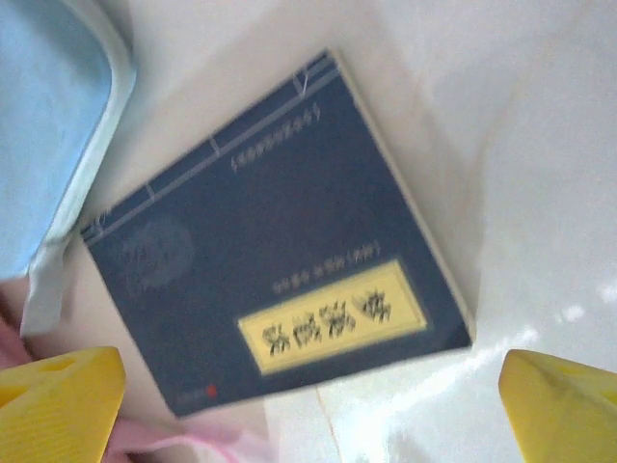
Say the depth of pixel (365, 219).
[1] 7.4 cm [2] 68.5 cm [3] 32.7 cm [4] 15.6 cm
[4]
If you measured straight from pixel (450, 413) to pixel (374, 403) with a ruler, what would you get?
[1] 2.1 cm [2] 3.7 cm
[2]
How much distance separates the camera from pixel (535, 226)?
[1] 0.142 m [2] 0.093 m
[1]
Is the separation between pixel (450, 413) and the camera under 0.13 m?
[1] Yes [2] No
[2]
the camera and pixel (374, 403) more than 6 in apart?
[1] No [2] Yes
[2]
